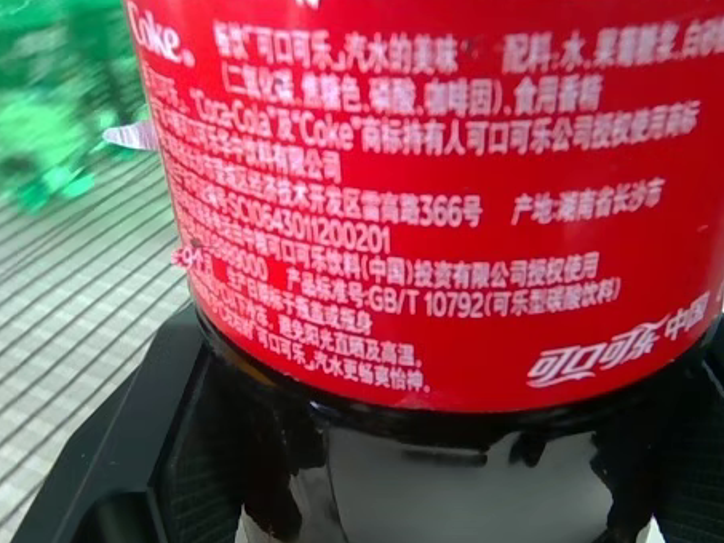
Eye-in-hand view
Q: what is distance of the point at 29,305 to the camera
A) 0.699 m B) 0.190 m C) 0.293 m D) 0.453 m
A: C) 0.293 m
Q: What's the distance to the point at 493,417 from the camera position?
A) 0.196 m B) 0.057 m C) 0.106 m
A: B) 0.057 m
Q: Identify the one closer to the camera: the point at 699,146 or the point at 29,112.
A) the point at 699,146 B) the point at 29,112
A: A) the point at 699,146
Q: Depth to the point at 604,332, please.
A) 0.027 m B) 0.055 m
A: B) 0.055 m
